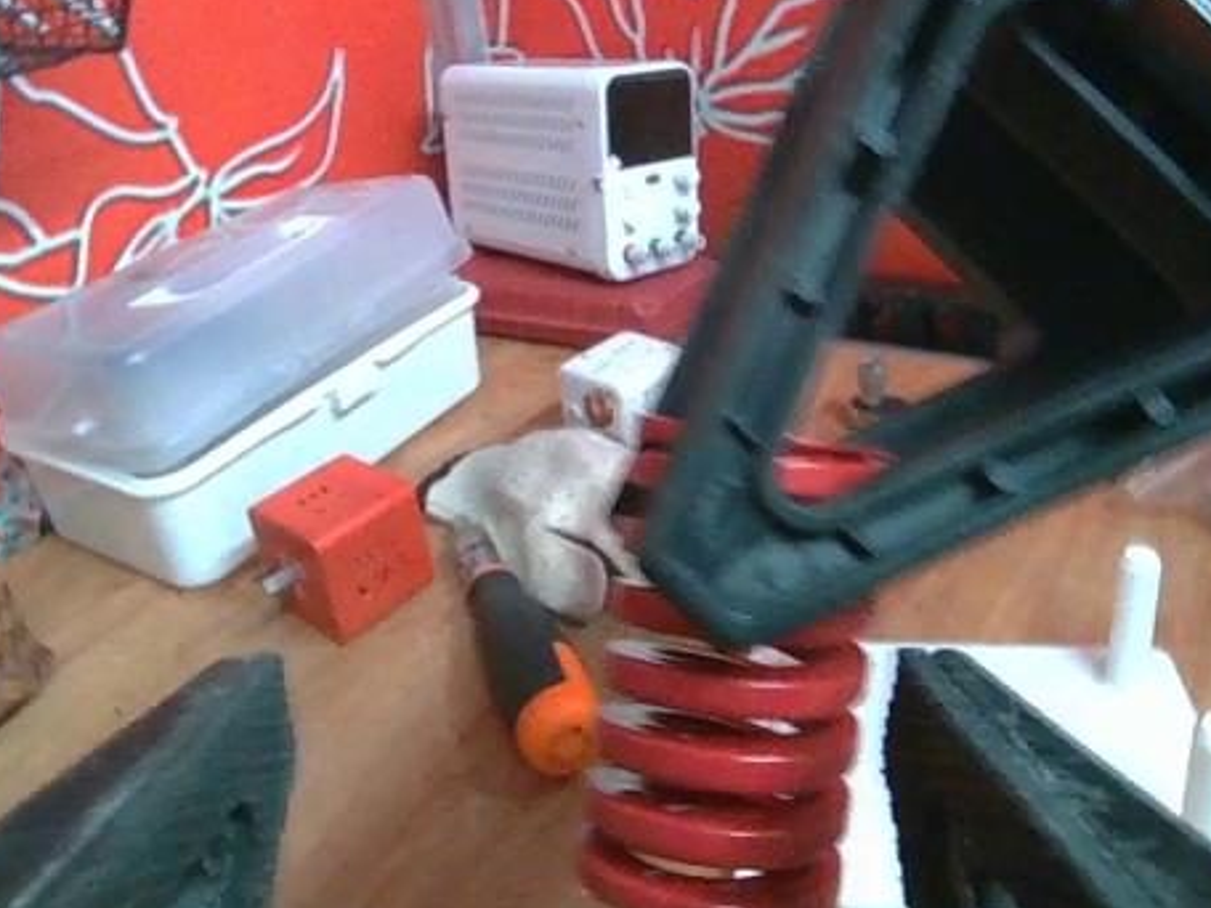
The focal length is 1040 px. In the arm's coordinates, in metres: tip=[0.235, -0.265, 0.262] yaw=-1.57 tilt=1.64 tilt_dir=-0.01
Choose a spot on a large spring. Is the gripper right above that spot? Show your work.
Large spring: at (728, 750)
Going straight down, the gripper lands at: (613, 852)
Offset right in the image ≈ 0.013 m
Offset up in the image ≈ 0.003 m
Image right, in the arm's axes = (cos(yaw), sin(yaw)) = (cos(-1.57), sin(-1.57)) = (0.001, -1.000)
Image up, in the arm's axes = (-sin(yaw), cos(yaw)) = (1.000, 0.001)
Move = offset right * image right + offset up * image up = 0.013 * (0.001, -1.000) + 0.003 * (1.000, 0.001) = (0.003, -0.013) m
Target = tip + move = (0.235, -0.265) + (0.003, -0.013) = (0.238, -0.278) m
Length of the move = sqrt(0.003^2 + (-0.013)^2) = 0.013 m
Lined up (within 0.02 m)? 0.013 < 0.02, so yes
